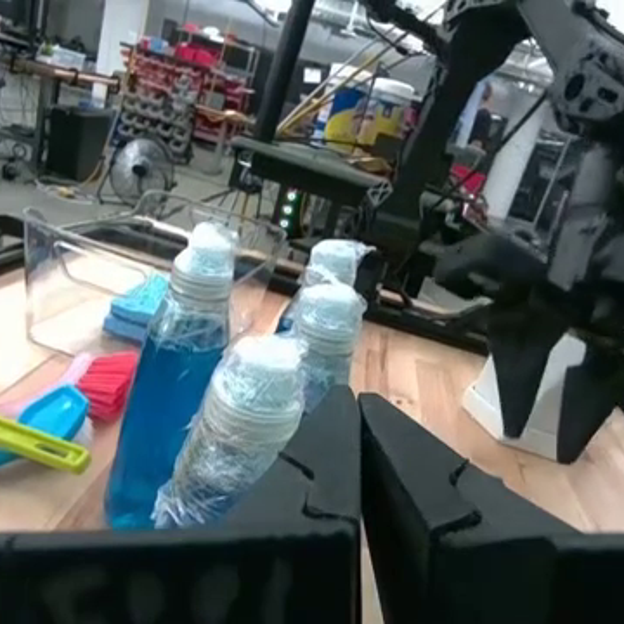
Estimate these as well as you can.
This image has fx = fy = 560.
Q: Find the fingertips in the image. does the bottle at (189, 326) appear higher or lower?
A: higher
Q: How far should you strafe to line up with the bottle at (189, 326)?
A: left by 0.073m
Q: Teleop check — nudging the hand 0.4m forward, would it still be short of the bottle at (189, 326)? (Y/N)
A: N
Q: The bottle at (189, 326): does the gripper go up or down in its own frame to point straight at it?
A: down
